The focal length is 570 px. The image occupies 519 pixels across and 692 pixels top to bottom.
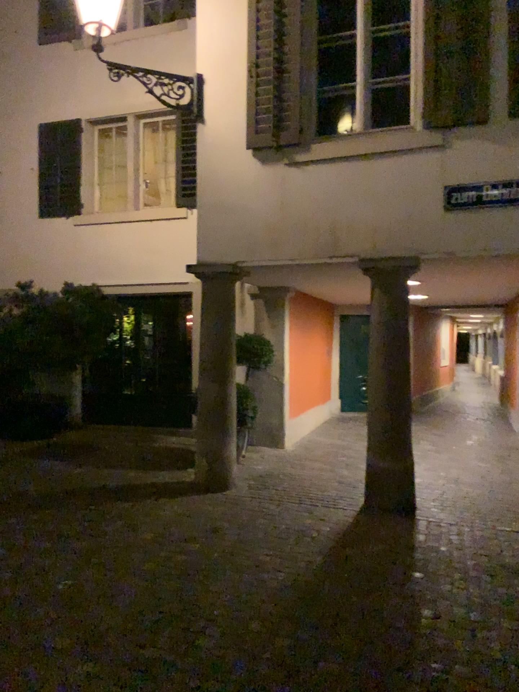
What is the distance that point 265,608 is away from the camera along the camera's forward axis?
3.18 m

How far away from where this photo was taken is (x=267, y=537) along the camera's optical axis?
421 cm

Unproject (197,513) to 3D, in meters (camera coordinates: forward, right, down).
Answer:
(4.74, -0.51, 1.45)

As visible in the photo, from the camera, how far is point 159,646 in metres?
2.80

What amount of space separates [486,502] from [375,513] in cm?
102

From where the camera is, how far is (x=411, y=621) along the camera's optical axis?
10.1ft

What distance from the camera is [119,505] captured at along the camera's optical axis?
4.87 m

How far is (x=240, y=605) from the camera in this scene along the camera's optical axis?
3211mm

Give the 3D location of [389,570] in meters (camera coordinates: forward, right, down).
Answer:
(3.71, 0.85, 1.51)

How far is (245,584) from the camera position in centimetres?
348

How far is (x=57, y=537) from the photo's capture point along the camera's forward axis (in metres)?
4.11

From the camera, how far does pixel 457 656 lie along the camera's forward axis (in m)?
2.78

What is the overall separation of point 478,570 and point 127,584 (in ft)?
7.37

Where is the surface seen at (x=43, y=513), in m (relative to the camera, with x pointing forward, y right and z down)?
(4.55, -1.71, 1.40)
